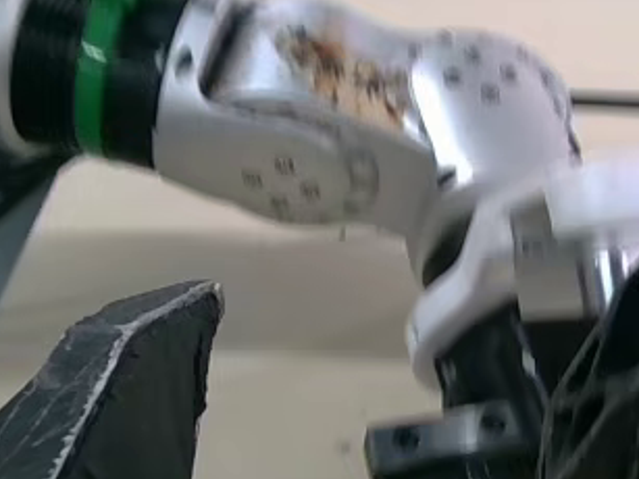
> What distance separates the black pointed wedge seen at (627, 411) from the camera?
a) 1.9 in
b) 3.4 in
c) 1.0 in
b
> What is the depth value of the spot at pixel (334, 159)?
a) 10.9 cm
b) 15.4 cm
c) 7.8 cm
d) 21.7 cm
d
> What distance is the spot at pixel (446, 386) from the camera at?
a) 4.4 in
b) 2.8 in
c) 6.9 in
c
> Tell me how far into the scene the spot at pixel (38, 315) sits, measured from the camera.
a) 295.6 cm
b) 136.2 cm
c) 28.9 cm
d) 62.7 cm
c
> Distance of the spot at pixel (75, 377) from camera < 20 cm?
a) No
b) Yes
b
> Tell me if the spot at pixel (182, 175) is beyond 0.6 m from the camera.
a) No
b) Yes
a
